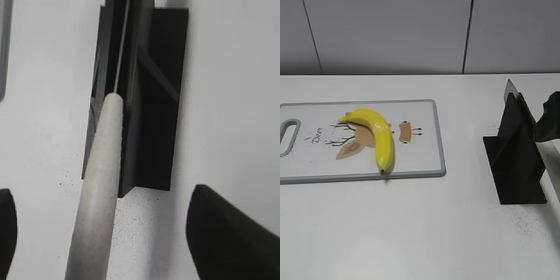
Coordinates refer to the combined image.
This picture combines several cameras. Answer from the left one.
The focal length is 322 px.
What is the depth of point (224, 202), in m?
0.104
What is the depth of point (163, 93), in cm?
24.8
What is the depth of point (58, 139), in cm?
30.0
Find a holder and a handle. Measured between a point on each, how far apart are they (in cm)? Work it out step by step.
Holder: pixel (150, 99), depth ≈ 27.1 cm
Handle: pixel (95, 218), depth ≈ 14.6 cm
Difference across the image ≈ 8.4 cm
Depth difference = 27.1 - 14.6 = 12.5 cm
Straight-line distance = √(difference across the image² + depth difference²) = √(8.4² + 12.5²) = 15.1 cm
